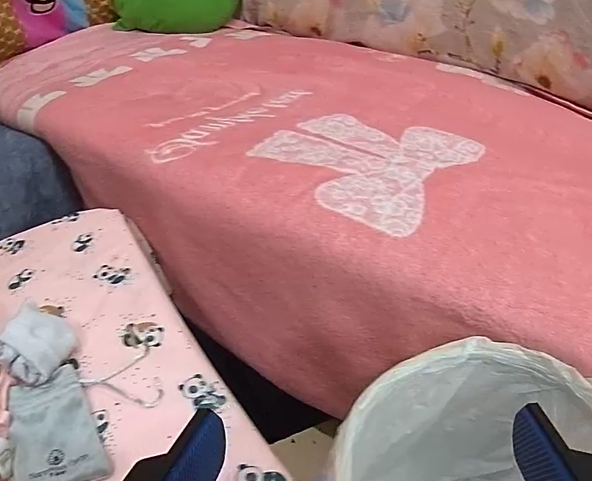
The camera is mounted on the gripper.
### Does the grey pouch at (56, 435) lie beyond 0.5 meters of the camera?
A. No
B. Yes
A. No

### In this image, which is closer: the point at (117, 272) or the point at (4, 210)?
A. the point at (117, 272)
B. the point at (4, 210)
A. the point at (117, 272)

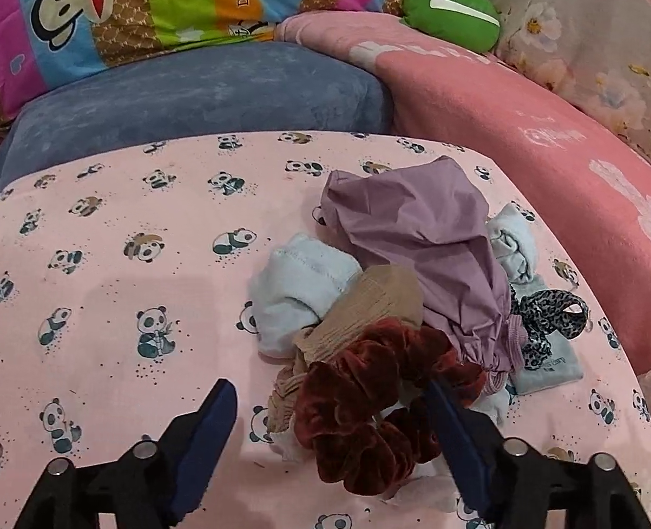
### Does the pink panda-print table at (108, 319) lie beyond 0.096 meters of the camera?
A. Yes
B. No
A. Yes

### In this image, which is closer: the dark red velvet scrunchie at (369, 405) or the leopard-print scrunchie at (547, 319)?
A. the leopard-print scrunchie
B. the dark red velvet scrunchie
B. the dark red velvet scrunchie

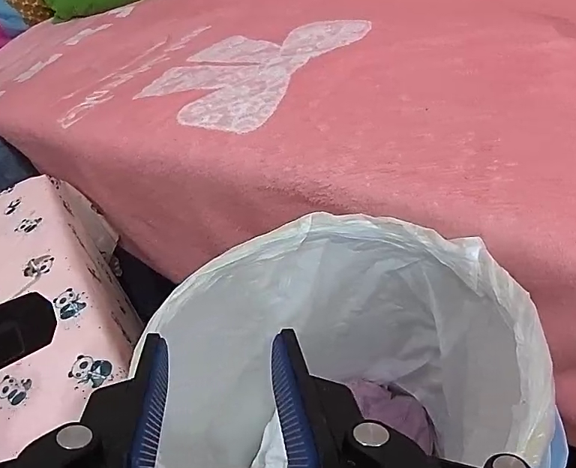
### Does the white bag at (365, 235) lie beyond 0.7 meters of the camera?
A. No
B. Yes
A. No

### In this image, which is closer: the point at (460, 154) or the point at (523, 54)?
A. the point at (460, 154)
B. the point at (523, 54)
A. the point at (460, 154)

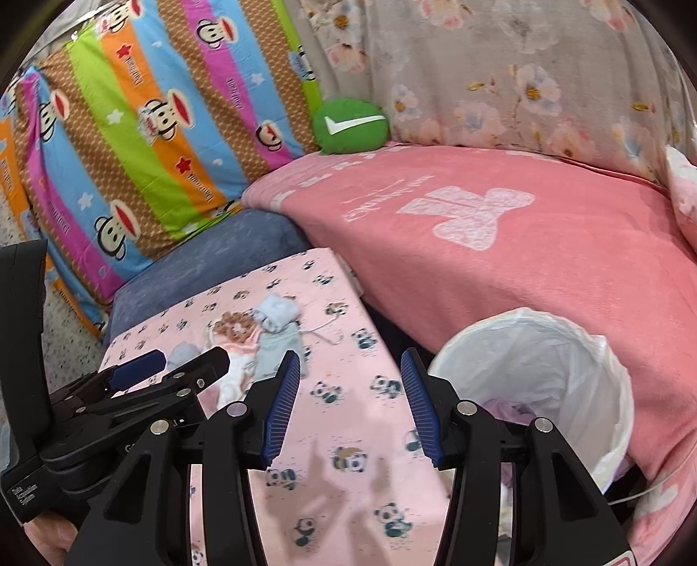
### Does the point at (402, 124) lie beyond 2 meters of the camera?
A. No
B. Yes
A. No

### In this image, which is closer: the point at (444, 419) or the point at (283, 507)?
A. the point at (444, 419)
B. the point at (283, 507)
A. the point at (444, 419)

